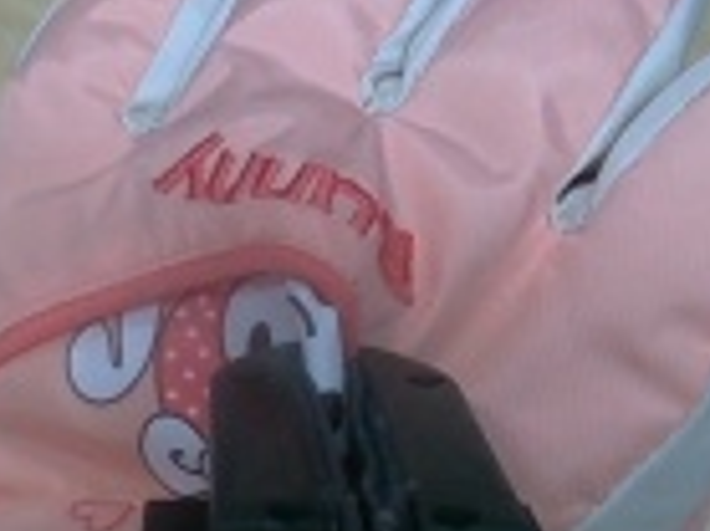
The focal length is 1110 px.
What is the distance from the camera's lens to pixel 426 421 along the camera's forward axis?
0.311ft

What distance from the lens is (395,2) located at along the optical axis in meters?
0.15

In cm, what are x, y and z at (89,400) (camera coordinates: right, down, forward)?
(-3.2, 1.6, 13.1)

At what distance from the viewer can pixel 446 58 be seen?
14.9 cm

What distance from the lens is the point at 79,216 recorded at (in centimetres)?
14.3

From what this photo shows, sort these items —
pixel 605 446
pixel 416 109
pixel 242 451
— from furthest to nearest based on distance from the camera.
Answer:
pixel 416 109 → pixel 605 446 → pixel 242 451

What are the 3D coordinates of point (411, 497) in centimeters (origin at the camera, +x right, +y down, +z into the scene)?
(0.4, 1.7, 8.2)

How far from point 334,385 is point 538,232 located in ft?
0.12

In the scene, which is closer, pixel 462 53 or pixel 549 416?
pixel 549 416

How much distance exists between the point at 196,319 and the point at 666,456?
5.4 centimetres

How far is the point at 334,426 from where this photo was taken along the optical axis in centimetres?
10.7

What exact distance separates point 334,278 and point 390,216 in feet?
0.04

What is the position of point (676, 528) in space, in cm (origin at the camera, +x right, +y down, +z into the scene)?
(3.8, 3.2, 13.6)

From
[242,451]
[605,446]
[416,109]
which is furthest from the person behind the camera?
[416,109]

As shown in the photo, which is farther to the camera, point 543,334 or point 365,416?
point 543,334

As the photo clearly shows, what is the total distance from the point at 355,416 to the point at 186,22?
0.256ft

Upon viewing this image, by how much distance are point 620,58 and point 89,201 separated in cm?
6.9

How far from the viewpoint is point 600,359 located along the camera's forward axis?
0.13m

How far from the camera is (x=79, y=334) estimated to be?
13.4 centimetres

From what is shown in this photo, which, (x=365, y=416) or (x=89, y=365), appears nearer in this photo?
(x=365, y=416)

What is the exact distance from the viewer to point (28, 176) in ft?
0.50

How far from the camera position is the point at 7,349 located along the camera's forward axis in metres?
0.14
